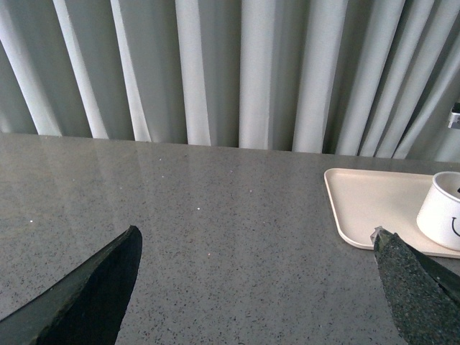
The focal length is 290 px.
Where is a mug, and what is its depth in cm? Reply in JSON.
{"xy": [442, 211], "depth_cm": 39.3}
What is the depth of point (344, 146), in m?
0.685
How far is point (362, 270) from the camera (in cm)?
38.8
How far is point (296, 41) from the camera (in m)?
0.589
